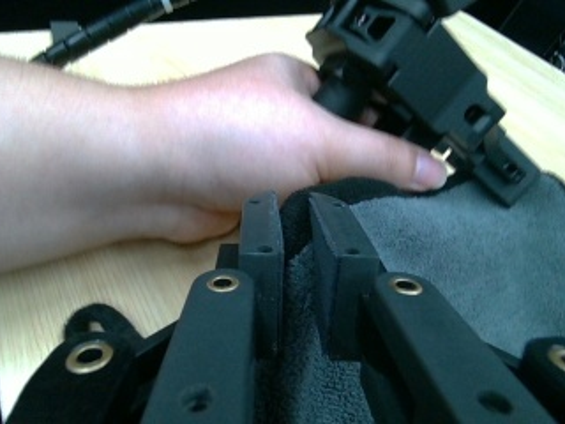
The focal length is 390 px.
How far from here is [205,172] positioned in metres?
0.140

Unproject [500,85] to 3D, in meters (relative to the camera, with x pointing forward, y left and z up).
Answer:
(0.411, -0.226, 0.132)

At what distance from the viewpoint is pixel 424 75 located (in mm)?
148

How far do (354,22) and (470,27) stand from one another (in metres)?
0.461

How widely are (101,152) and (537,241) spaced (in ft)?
0.678

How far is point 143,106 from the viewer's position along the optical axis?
0.442 feet

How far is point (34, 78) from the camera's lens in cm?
12.9

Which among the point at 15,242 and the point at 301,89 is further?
the point at 301,89

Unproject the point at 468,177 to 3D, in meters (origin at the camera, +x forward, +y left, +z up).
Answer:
(0.208, -0.098, 0.018)

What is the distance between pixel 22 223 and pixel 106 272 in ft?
0.163

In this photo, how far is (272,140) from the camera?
0.139 meters

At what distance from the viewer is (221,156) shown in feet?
0.452

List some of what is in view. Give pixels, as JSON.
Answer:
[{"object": "cloth", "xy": [459, 257]}]

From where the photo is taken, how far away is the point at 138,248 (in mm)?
188

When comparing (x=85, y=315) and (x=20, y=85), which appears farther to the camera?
(x=85, y=315)

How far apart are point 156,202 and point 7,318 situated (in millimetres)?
81

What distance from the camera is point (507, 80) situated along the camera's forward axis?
425mm
